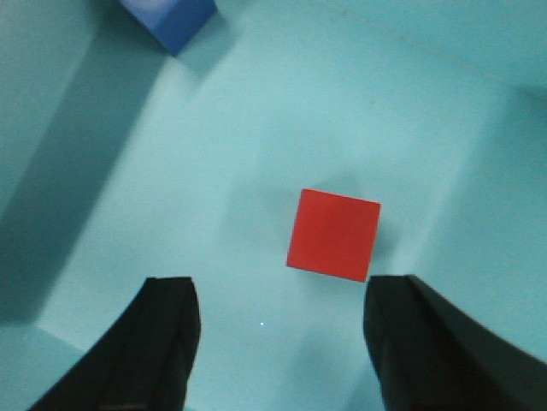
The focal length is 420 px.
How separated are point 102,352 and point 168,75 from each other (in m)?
0.19

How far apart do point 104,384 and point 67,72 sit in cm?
20.2

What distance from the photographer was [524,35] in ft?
0.62

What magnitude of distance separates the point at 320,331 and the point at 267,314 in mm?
30

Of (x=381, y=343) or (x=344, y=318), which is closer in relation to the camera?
(x=381, y=343)

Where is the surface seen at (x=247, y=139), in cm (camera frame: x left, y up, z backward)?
(1.4, 2.9, -24.0)

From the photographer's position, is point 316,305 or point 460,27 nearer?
point 460,27

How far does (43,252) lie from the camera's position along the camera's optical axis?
23.4cm

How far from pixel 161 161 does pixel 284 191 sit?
2.83 inches

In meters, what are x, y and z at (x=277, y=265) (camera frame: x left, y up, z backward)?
(-0.003, -0.041, -0.233)

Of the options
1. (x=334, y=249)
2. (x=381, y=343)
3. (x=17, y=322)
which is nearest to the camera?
(x=381, y=343)

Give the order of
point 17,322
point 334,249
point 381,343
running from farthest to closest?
point 17,322 > point 334,249 > point 381,343

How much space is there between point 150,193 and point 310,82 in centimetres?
11.1

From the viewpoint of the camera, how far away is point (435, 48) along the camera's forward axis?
0.23 meters

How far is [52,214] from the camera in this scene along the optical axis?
0.24 metres

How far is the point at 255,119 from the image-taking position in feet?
0.79

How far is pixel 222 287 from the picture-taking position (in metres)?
0.23

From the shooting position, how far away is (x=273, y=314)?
0.756 ft

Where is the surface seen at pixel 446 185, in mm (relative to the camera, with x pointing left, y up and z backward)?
(-96, 3, -231)

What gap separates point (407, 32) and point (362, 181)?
84 mm

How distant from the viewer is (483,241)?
22.9 centimetres

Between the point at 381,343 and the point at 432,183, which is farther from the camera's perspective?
the point at 432,183

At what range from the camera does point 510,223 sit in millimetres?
229
